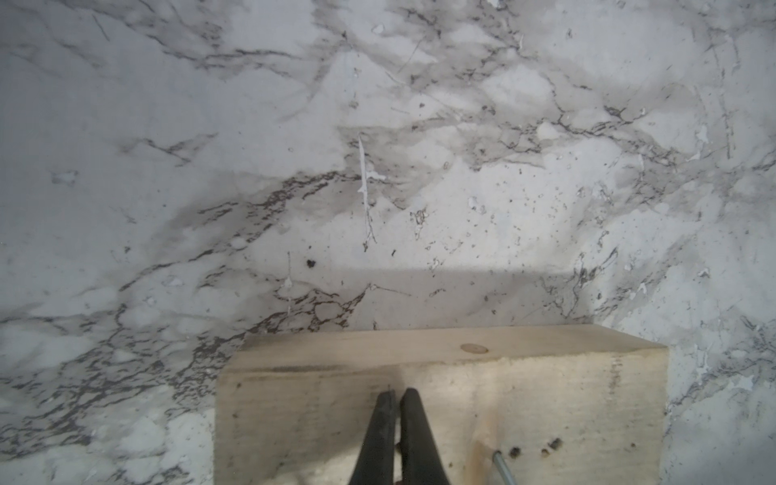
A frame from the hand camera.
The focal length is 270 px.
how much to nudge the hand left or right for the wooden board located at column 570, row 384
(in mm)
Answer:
Right: 64 mm.
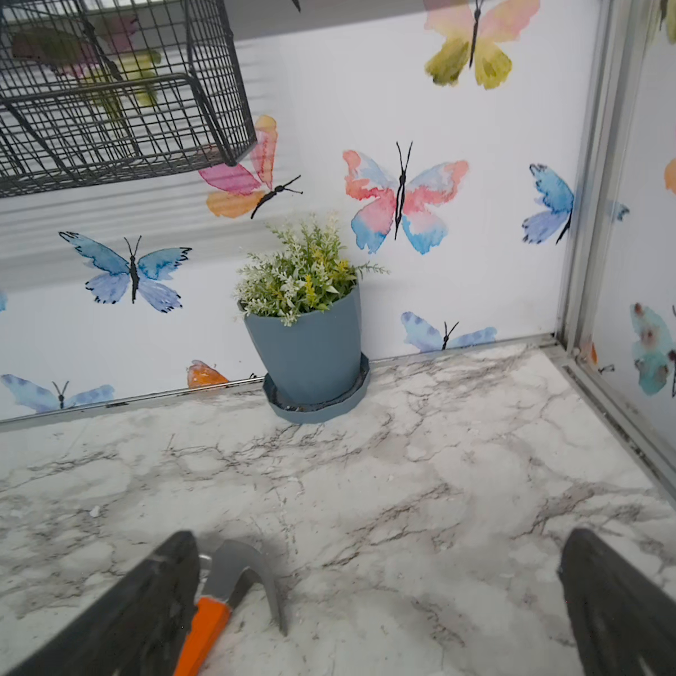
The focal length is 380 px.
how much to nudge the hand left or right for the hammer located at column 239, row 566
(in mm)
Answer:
Left: 107 mm.
